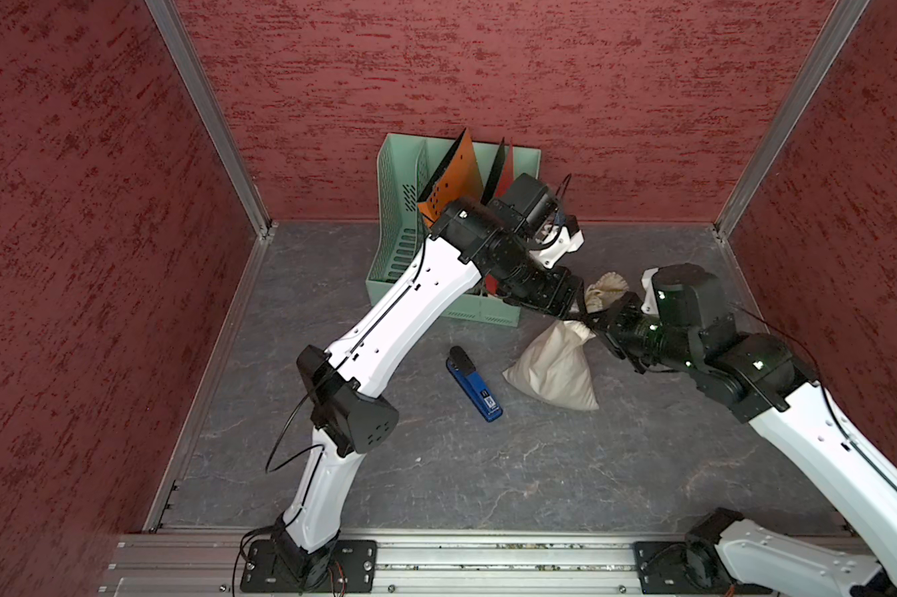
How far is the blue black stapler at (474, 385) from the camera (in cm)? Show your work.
Real size ≈ 15.3 cm
Endpoints: (449, 354), (500, 416)
Size in the image = √((500 − 449)² + (416 − 354)²) = 80 px
Focal length ≈ 480 px
Depth = focal length × real size / size in the image = 480 × 15.3 / 80 = 91.8 cm
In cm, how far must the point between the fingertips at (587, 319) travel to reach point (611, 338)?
10.2
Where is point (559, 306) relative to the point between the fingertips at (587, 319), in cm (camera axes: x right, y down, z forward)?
-5.7, -2.6, -8.2
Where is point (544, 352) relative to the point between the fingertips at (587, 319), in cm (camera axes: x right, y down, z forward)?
-5.3, 6.1, 7.1
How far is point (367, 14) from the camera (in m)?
0.865
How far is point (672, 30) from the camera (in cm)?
88.8
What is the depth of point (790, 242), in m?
1.030
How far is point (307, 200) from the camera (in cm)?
121.5
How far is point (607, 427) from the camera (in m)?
0.905
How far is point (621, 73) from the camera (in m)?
0.953
